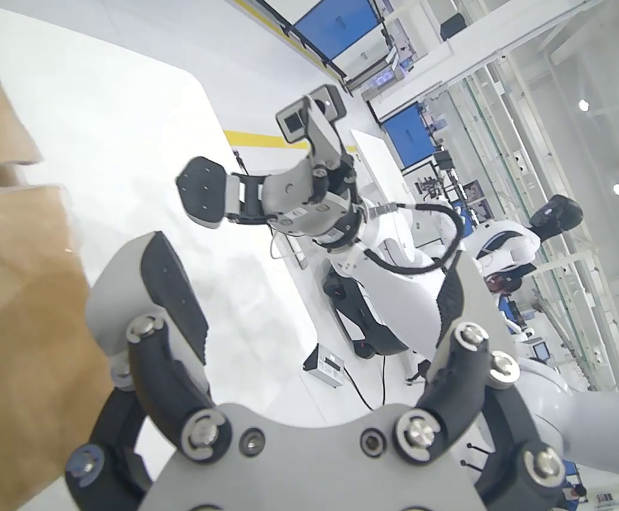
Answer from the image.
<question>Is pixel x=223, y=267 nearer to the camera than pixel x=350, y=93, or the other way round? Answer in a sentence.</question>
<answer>Depth-wise, of pixel x=350, y=93 and pixel x=223, y=267, the nearer is pixel x=223, y=267.</answer>
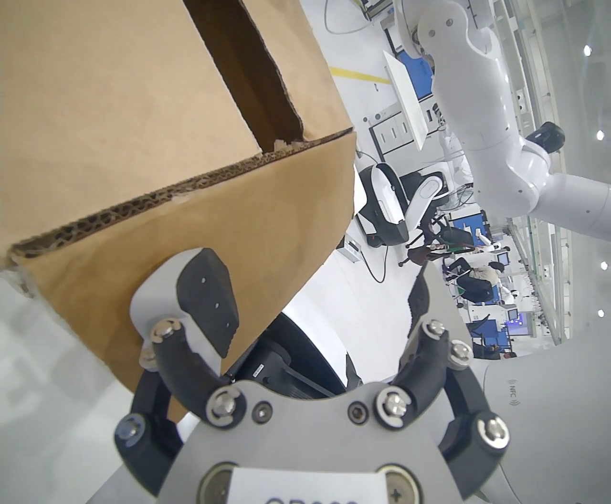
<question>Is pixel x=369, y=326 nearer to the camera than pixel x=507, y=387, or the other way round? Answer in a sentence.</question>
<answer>Depth-wise, of pixel x=507, y=387 and pixel x=369, y=326, the nearer is pixel x=507, y=387.</answer>
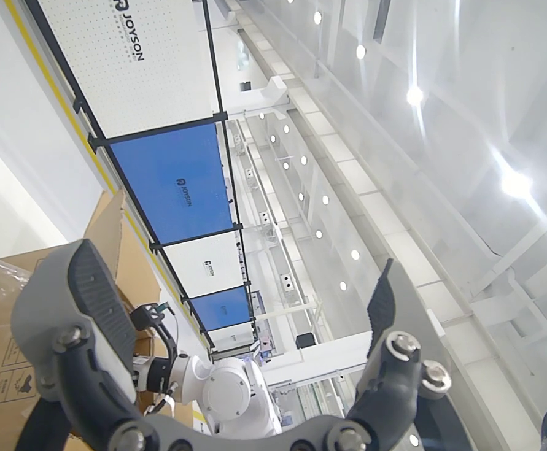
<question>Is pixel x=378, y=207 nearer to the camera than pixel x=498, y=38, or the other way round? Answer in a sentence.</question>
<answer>Depth-wise, of pixel x=498, y=38 and pixel x=378, y=207, the nearer is pixel x=498, y=38.</answer>
